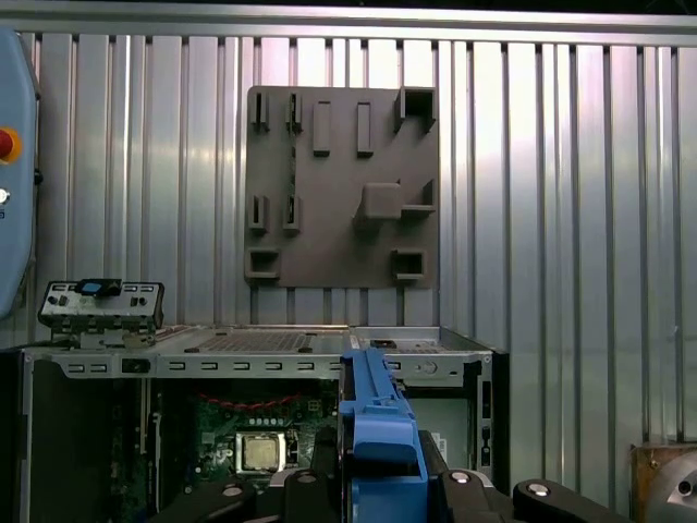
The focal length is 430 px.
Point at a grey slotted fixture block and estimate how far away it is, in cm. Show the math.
Location: (346, 153)
Edge pixels: (341, 286), (343, 88)
Size in the image = √((343 − 341)² + (286 − 88)²) = 198 px
True size ≈ 21.4 cm
Depth = focal length × true size ÷ size in the image = 430 × 21.4 ÷ 198 = 46.5 cm
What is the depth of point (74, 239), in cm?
46.0
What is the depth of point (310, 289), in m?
0.466
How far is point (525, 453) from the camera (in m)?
0.475
